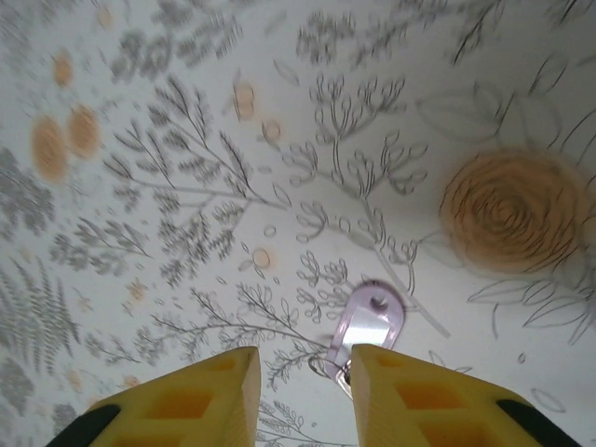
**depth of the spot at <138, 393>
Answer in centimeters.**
Looks like 6.8cm.

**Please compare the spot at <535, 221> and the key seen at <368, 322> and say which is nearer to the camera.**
It looks like the spot at <535, 221> is nearer.

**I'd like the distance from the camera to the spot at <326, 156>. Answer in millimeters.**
Around 137mm.

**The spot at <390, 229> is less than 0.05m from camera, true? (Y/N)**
N.

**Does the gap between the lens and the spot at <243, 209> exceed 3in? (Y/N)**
Y.

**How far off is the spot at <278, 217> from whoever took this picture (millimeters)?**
152mm.

